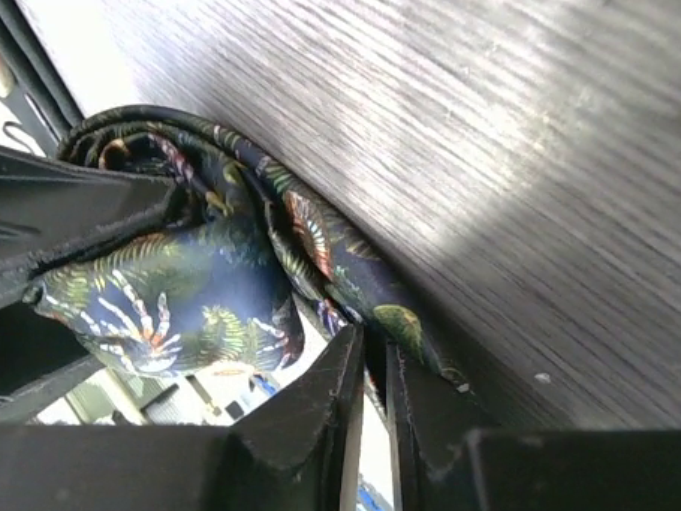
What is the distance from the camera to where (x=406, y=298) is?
12.3 centimetres

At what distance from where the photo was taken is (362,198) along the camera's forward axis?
0.121 m

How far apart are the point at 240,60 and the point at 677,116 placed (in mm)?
97

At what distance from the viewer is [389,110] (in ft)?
0.306

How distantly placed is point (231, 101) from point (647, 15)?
0.113m

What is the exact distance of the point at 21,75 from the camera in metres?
0.338

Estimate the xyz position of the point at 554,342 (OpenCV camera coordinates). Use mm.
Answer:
(36, 14, 95)

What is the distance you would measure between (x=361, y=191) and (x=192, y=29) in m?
0.059

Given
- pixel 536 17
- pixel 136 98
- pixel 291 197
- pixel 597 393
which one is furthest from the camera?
pixel 136 98

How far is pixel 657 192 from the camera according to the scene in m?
0.061

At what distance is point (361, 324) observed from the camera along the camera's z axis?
0.136 m

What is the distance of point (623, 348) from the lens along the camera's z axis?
0.266ft

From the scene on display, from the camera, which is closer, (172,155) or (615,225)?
(615,225)

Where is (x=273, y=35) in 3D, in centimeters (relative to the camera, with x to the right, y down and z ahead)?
(-1.2, -4.0, 11.0)

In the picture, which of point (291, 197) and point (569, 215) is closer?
point (569, 215)

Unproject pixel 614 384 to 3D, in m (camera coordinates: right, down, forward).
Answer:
(0.043, 0.020, 0.088)

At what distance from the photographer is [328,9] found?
9.1cm

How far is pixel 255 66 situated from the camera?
12.5 cm

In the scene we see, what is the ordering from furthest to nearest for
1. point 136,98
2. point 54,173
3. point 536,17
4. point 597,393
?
point 136,98
point 54,173
point 597,393
point 536,17

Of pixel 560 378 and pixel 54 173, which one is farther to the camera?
pixel 54 173

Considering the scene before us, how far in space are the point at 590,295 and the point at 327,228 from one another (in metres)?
0.067

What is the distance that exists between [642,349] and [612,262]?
15mm
